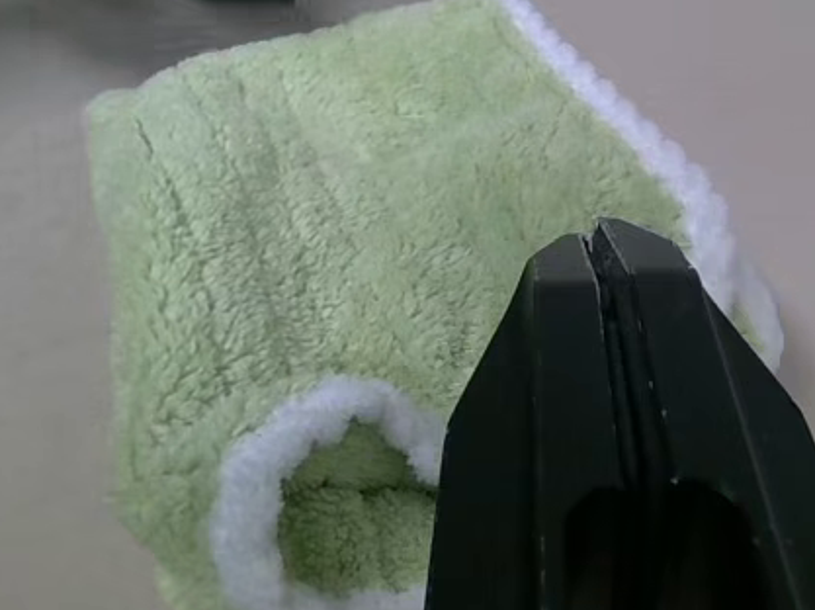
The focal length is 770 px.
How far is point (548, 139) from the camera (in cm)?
14.5
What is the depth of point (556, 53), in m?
0.165
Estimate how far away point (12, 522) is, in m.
0.139
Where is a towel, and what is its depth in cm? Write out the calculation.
Position in the image: (327, 204)
Opposite edges: (116, 481), (615, 91)
Size in pixels = √((615 - 116)² + (481 - 91)²) = 633 px
Real size ≈ 10.6 cm
Depth = focal length × real size / size in pixels = 770 × 10.6 / 633 = 12.9 cm
